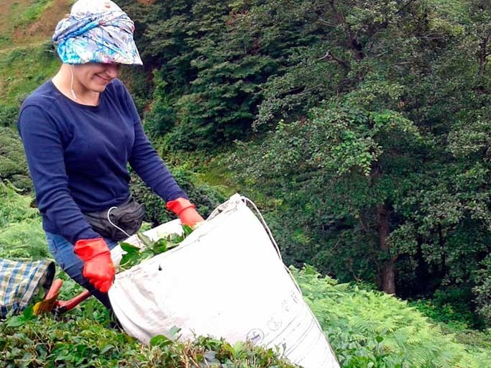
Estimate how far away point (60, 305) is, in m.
2.557
